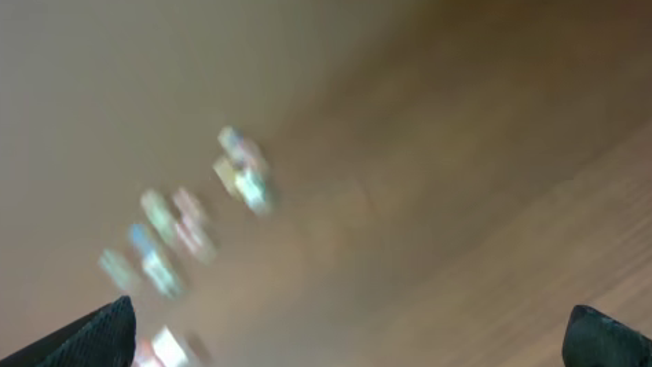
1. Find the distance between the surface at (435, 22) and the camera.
75.9 cm
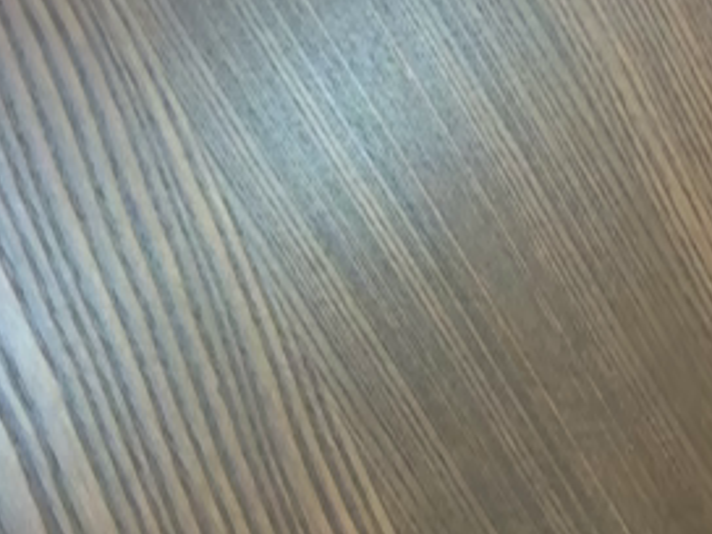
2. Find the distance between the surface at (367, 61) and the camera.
28.1 cm
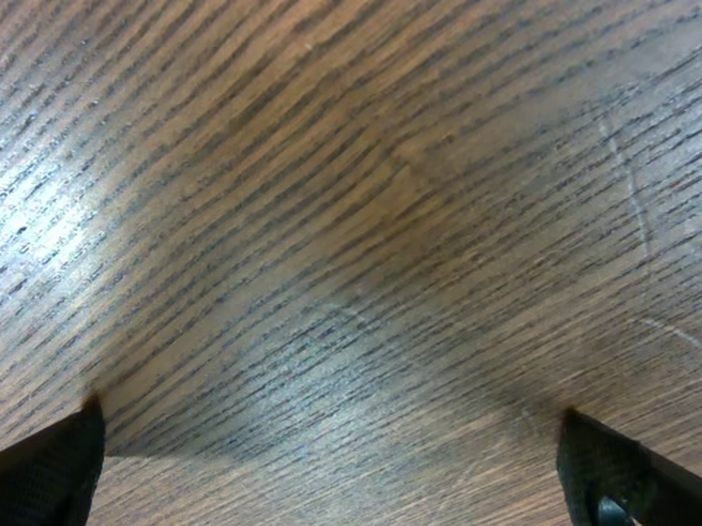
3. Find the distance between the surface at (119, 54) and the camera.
6.5 cm
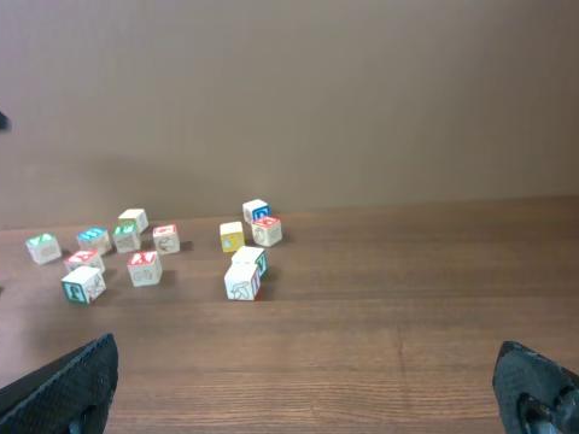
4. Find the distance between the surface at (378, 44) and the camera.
52.3 cm
